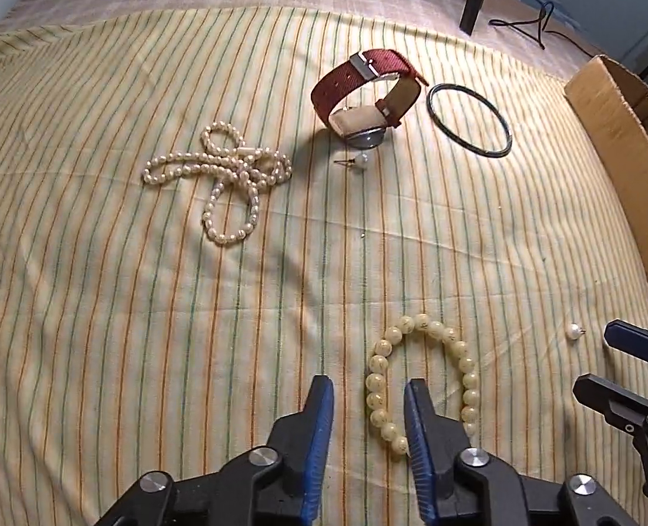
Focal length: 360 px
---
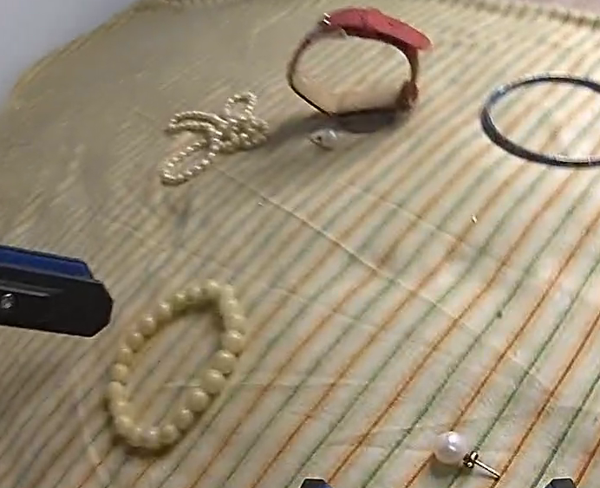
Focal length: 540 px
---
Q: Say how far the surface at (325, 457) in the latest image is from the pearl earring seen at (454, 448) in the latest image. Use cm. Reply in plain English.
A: Roughly 3.7 cm in a straight line.
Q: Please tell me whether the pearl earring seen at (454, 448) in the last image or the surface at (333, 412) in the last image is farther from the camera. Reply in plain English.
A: It would be the surface at (333, 412) in the last image.
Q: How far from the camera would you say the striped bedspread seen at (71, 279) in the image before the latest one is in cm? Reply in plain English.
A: Somewhere near 13.5 cm.
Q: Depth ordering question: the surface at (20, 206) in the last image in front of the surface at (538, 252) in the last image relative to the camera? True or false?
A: false
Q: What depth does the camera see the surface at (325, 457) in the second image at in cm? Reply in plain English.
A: It's about 14.1 cm away.
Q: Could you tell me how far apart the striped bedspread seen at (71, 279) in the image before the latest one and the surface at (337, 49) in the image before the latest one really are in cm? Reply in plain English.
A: They're about 22.0 cm apart.
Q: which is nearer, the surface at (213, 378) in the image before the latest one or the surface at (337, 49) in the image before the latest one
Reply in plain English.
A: It looks like the surface at (213, 378) in the image before the latest one is nearer.
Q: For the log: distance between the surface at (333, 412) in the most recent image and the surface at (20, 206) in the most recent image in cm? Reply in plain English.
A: Just about 26.5 cm.
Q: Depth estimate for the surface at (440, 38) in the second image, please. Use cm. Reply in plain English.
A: Maybe 28.6 cm.
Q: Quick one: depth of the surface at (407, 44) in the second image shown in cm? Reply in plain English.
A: Looks like 21.3 cm.
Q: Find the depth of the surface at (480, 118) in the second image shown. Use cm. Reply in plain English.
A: It's roughly 22.4 cm from the lens.
